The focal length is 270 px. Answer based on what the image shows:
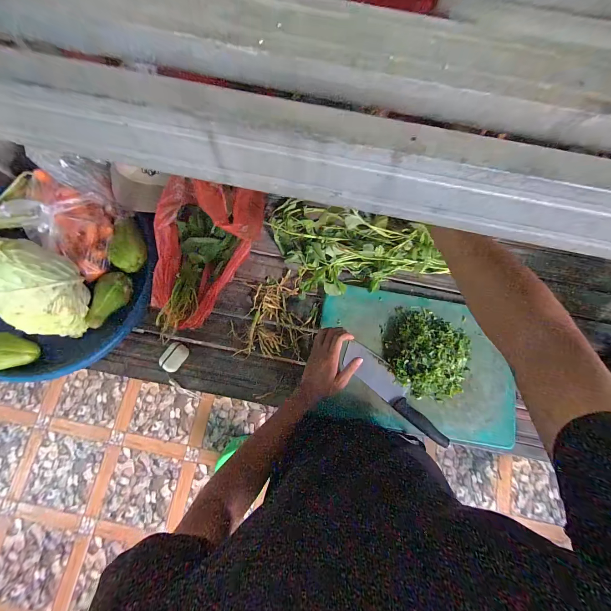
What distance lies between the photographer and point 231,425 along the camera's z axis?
1440 mm

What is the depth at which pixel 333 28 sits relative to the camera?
208 mm

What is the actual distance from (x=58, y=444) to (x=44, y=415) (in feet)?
0.552

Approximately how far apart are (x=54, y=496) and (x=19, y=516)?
174mm

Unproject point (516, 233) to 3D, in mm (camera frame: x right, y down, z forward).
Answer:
(186, -64, 239)

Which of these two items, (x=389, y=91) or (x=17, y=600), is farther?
(x=17, y=600)

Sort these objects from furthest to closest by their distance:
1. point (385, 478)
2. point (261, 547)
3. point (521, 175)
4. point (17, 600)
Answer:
point (17, 600)
point (385, 478)
point (261, 547)
point (521, 175)

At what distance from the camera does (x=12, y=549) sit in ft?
4.188

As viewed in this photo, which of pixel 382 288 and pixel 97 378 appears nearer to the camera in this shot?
pixel 382 288

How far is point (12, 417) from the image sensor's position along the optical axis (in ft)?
4.560

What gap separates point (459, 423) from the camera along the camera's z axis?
586mm

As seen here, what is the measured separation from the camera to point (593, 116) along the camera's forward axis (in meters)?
0.200

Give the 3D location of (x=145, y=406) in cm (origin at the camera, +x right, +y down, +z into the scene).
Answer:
(-85.3, 53.6, 143.6)

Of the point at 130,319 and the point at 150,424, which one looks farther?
the point at 150,424

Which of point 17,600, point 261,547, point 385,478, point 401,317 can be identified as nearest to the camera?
point 261,547

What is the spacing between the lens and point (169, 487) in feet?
4.504

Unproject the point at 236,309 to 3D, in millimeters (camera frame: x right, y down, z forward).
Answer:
(-161, 10, 630)

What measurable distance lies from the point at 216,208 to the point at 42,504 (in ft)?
5.955

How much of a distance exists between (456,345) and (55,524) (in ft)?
6.434

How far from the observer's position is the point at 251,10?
0.211 m

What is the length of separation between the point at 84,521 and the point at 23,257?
152.0 centimetres

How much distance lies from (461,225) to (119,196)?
754 mm

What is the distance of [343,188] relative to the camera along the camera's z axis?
232 mm
